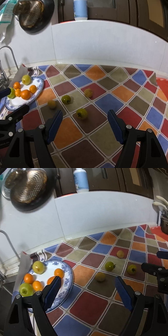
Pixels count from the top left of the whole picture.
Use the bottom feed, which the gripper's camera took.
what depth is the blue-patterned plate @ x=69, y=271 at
About 23.9 cm.

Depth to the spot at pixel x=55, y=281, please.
About 9.4 cm.

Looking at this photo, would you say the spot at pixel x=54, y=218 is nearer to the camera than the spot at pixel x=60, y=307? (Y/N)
N.

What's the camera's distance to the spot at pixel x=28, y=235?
About 31.0 cm.

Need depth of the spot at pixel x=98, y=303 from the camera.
About 15.2 cm.

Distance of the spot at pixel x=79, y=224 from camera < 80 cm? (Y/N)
Y.

